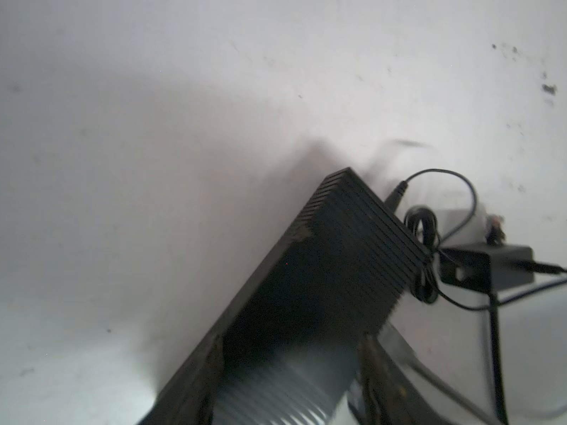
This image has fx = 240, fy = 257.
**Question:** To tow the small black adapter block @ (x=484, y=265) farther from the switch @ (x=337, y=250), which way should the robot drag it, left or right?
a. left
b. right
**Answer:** b

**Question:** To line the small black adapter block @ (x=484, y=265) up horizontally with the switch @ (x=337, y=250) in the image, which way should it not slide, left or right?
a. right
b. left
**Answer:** a

